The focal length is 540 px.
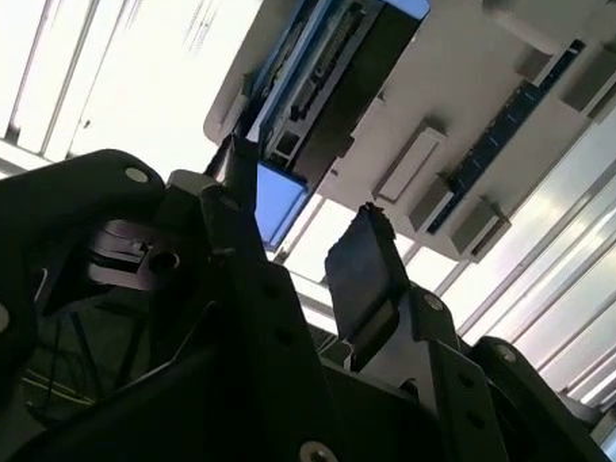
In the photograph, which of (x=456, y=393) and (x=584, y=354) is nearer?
(x=456, y=393)

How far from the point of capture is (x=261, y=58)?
0.316m

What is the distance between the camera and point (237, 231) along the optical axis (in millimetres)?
104

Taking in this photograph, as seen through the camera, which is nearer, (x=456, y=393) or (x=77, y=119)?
(x=456, y=393)

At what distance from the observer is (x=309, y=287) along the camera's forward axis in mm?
408

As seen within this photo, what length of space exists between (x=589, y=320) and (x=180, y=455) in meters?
0.442

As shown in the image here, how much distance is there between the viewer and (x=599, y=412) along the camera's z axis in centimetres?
49.1

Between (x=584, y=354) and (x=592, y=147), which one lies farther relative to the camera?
(x=584, y=354)

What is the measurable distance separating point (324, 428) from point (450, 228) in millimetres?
322

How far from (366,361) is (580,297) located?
1.180 feet

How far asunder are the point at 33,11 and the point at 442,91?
24.6 cm

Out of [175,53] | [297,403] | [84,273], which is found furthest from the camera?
[175,53]

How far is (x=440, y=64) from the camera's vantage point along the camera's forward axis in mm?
321

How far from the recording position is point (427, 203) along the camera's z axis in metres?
0.354

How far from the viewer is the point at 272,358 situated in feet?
0.247

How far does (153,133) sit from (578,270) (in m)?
0.322

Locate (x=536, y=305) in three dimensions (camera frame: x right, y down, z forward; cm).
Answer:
(17.5, 5.7, 42.7)

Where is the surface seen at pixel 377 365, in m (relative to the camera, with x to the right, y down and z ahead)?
(0.015, 0.029, 0.117)

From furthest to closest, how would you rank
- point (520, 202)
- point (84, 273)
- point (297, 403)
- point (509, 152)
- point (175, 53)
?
point (520, 202) → point (509, 152) → point (175, 53) → point (84, 273) → point (297, 403)

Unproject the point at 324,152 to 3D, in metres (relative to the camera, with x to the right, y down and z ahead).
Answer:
(0.005, -0.027, 0.186)

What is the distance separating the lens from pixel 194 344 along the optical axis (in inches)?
3.60

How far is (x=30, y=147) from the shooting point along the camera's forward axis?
34.0cm

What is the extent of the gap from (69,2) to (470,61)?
0.235m
